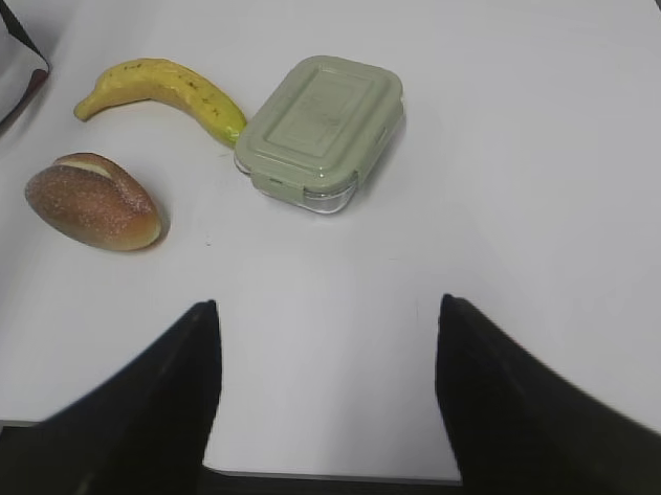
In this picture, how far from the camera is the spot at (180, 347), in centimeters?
10 centimeters
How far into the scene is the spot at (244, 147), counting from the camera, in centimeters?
39 centimeters
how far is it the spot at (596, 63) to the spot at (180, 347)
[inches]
21 inches
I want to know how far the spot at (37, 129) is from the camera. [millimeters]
512 millimeters
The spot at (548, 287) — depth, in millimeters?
370 millimeters
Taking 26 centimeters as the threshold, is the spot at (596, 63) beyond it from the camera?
yes
